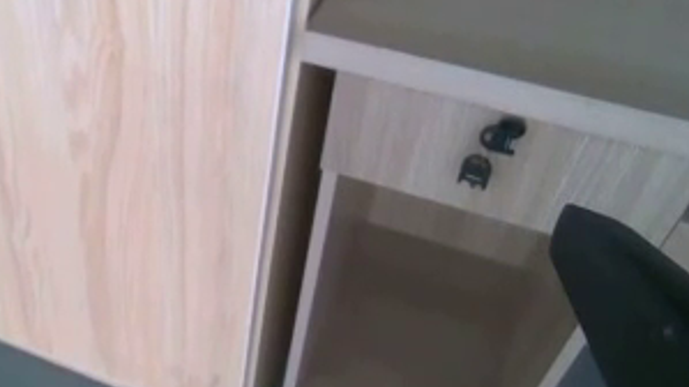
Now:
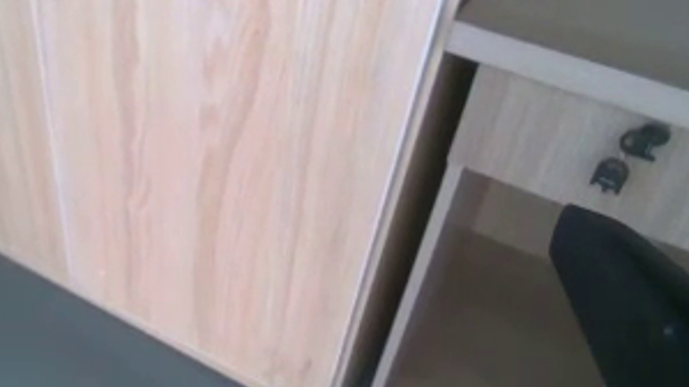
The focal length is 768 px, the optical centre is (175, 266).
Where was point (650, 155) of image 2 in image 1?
[510, 149]
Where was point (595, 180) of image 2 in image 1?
[462, 177]
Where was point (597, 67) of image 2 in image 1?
[449, 67]
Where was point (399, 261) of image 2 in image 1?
[292, 268]
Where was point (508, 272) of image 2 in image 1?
[405, 261]
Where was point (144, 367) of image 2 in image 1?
out of view
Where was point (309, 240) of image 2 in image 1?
[198, 258]
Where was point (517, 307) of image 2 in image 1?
[417, 294]
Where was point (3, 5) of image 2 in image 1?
out of view
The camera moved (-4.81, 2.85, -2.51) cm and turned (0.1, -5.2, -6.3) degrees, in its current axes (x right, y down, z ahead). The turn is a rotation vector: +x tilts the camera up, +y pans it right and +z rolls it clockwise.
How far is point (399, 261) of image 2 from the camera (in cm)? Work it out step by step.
Same point in image 1: (292, 268)
Lens distortion: small
Corrected for the turn = (292, 268) rotated by (-0.1, 5.2, 6.3) degrees = (363, 286)
Parallax in x = 363 - 399 = -36 px
Pixels from centre = 363 - 175 = 188 px
Depth = (focal length · move right - pixels from centre · move ahead) / parallax = (768 · (-4.81) - 188 · (-2.51)) / (-36) = (-3694.08 - (-471.88)) / (-36) = -3222.2 / (-36) = 89.5 cm
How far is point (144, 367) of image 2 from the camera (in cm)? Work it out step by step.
Same point in image 1: out of view, so can't triangulate
Depth by eye ≈ 116.7 cm
